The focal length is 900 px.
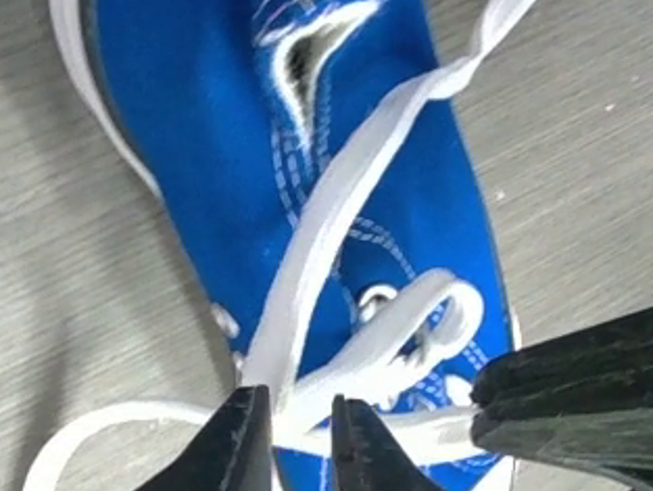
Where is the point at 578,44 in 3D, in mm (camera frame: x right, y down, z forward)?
(73, -57, 264)

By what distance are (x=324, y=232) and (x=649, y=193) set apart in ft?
0.66

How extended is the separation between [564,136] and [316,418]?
0.14 metres

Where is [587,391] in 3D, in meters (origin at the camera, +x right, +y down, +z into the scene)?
(0.043, 0.024, 0.149)

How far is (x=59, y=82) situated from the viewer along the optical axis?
18.8cm

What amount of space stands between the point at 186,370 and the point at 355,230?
0.08 m

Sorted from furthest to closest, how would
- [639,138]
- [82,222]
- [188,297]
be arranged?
[639,138], [188,297], [82,222]

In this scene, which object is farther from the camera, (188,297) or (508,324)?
(508,324)

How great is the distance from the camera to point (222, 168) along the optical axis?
156 mm

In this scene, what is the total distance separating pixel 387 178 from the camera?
0.660 feet

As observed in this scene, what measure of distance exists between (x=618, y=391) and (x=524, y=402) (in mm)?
16

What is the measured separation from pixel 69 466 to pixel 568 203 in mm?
176

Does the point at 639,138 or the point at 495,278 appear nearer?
the point at 495,278

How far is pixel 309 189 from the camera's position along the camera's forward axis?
161mm

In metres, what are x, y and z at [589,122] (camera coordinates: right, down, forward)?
(0.081, -0.038, 0.283)

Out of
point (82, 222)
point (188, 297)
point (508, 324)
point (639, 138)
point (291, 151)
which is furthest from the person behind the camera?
point (639, 138)

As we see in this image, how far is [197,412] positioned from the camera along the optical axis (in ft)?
0.84

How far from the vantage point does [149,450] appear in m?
0.25

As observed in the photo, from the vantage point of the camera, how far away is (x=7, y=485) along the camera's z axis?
0.766ft

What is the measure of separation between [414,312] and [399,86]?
4.6 centimetres

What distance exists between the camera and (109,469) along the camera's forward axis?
0.819 ft

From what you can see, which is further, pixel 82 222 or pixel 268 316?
pixel 82 222

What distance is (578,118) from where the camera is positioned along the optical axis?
0.28 m
